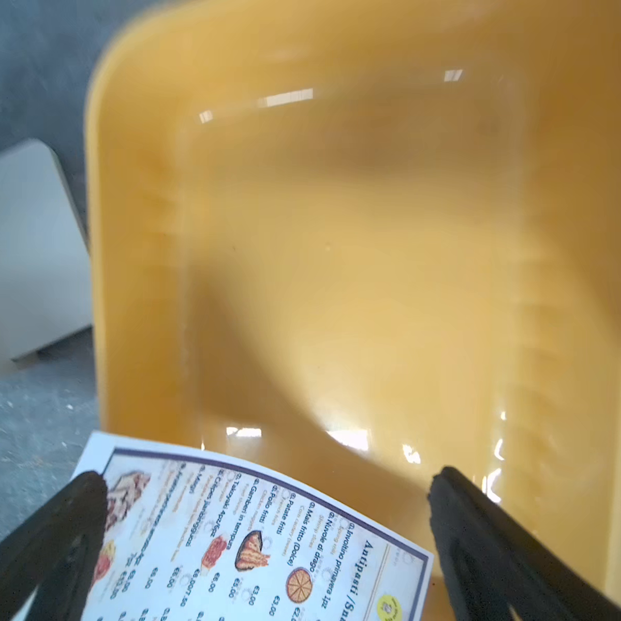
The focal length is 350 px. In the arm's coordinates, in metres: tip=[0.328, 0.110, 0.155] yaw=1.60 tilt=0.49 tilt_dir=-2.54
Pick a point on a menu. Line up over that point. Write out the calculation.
Menu: pixel (225, 542)
Where the gripper would land: (328, 369)
Error right in the image ≈ -0.041 m
Error up in the image ≈ -0.066 m
Image right, in the arm's axes = (cos(yaw), sin(yaw)) = (cos(1.60), sin(1.60)) = (-0.029, 1.000)
Image up, in the arm's axes = (-sin(yaw), cos(yaw)) = (-1.000, -0.029)
Move = error right · image right + error up · image up = -0.041 · (-0.029, 1.000) + (-0.066) · (-1.000, -0.029) = (0.067, -0.039) m
Target = tip + move = (0.328, 0.110) + (0.067, -0.039) = (0.395, 0.071) m
Distance to move = √(0.067² + (-0.039)²) = 0.078 m
Lined up before the move (within 0.02 m)? 0.078 ≥ 0.02, so no
